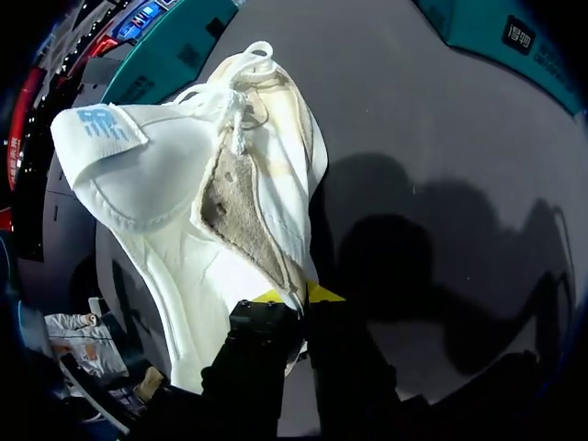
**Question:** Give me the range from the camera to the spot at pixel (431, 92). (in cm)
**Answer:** Estimated at 12.8cm.

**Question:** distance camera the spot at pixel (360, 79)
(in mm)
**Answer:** 154mm from the camera.

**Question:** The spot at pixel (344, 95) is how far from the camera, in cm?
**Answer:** The camera is 15.9cm from the spot at pixel (344, 95).

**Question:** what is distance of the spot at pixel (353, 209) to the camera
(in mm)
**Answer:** That's 147mm.

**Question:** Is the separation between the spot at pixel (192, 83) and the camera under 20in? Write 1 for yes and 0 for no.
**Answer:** 1

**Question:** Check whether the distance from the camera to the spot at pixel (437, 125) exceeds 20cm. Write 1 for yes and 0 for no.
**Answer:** 0

